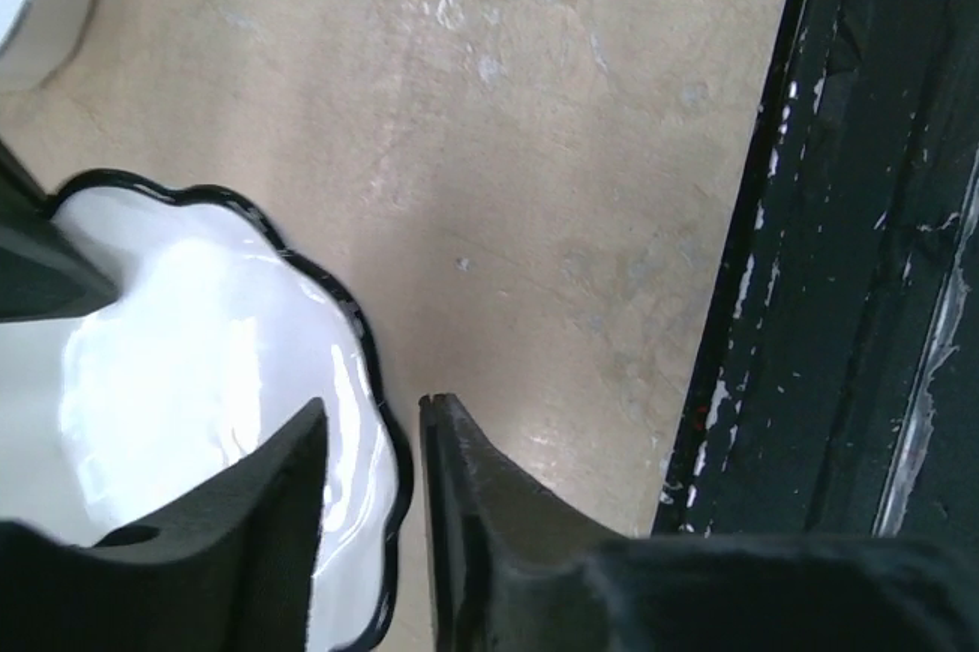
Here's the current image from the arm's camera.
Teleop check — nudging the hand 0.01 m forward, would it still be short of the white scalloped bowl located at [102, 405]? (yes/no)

Yes.

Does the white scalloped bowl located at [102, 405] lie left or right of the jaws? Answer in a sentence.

Relative to the gripper, the white scalloped bowl located at [102, 405] is on the left.

